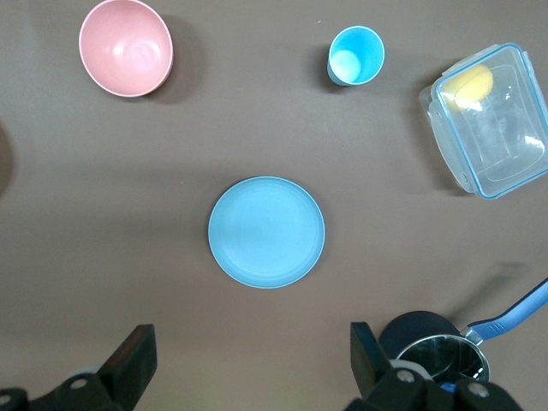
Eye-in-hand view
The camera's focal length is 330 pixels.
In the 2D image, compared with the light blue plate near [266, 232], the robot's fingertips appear lower.
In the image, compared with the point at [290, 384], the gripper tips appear higher.
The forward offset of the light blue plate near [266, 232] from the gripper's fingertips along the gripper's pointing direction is 0.426m.
